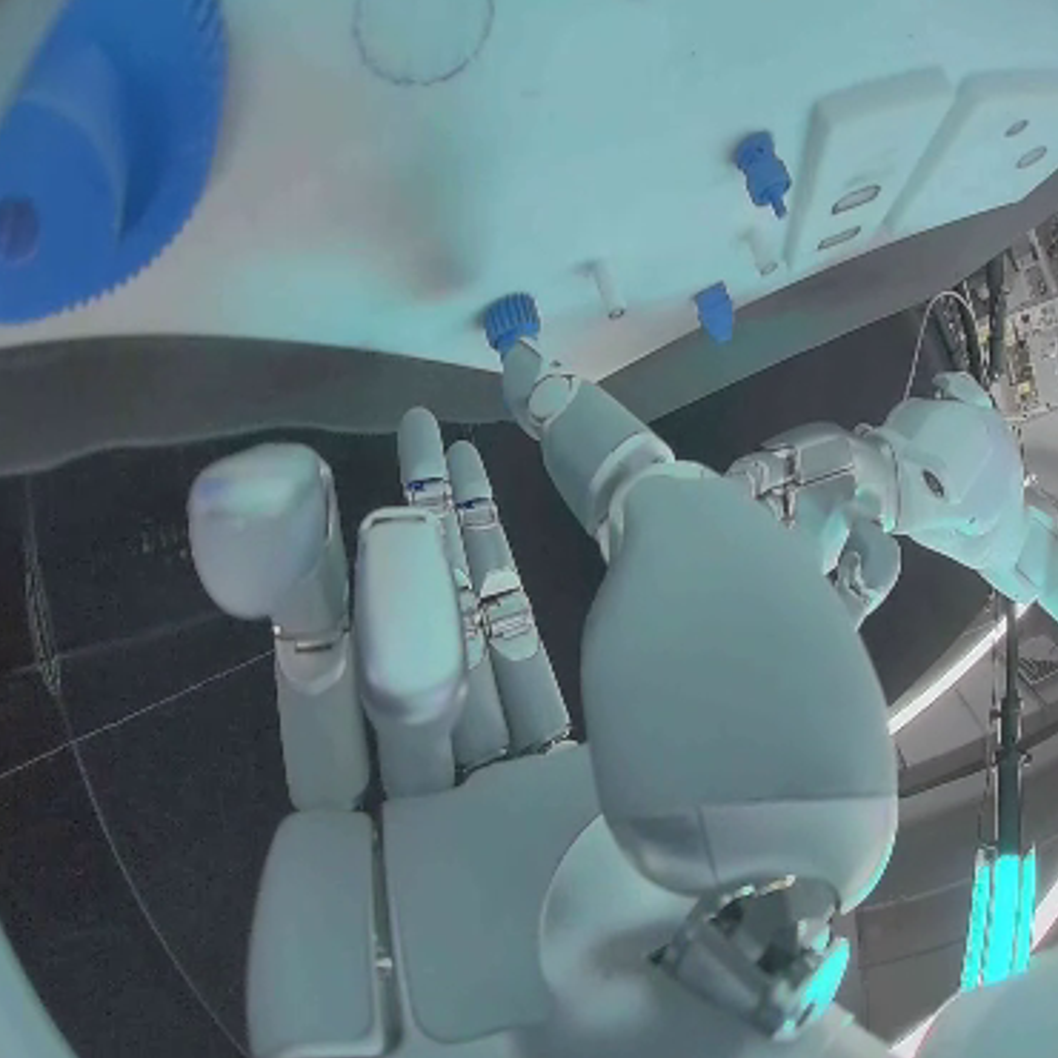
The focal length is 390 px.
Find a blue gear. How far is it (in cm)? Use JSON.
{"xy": [516, 315], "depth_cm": 13.7}
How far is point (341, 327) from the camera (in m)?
0.109
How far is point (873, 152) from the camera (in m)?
0.092
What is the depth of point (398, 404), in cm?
19.0
